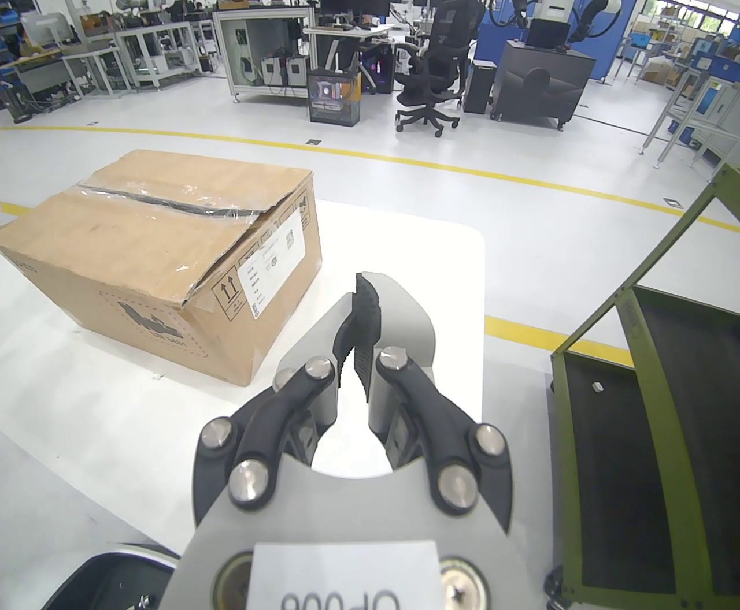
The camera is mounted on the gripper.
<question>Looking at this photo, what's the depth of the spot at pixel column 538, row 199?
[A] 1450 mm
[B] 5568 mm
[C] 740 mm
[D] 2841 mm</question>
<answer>A</answer>
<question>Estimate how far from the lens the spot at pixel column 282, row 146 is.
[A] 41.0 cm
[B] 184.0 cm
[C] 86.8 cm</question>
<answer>B</answer>
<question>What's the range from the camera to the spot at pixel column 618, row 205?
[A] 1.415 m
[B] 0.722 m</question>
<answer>A</answer>
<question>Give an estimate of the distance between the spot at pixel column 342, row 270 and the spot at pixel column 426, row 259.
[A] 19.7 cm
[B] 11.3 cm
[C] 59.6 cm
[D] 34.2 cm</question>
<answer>B</answer>
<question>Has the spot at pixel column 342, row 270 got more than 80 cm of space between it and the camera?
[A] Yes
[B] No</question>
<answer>B</answer>
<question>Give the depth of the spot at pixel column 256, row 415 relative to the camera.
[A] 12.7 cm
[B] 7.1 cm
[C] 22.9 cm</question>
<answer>B</answer>
